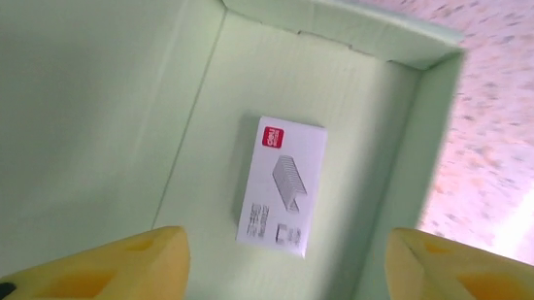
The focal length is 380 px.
Operator: Before the grasp: does the small white staple box fit within a 70 mm grip aperture? (yes/no)
Robot: Yes
Operator: I need the length of the small white staple box. Give it in mm. Tell me briefly.
Robot: About 53 mm.
